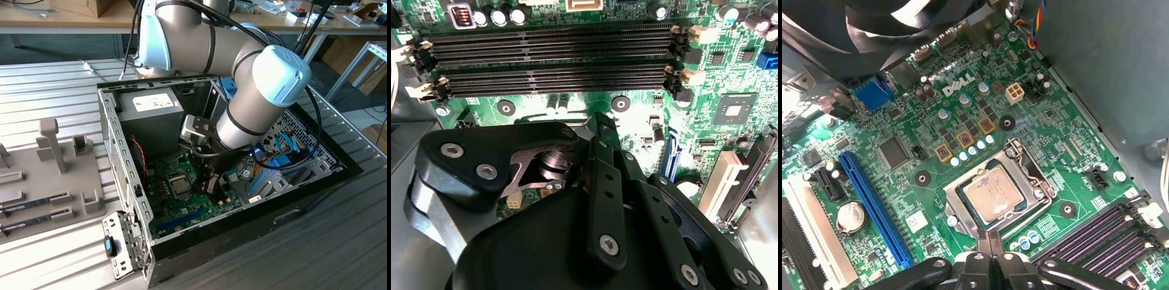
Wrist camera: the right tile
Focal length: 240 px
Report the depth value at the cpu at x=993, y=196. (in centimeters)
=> Around 16.5cm.
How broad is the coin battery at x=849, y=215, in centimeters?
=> That'd be about 2.3cm.
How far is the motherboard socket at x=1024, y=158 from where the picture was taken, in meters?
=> The motherboard socket at x=1024, y=158 sits about 0.173m away.
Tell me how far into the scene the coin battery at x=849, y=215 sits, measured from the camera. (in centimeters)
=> 16.9cm.
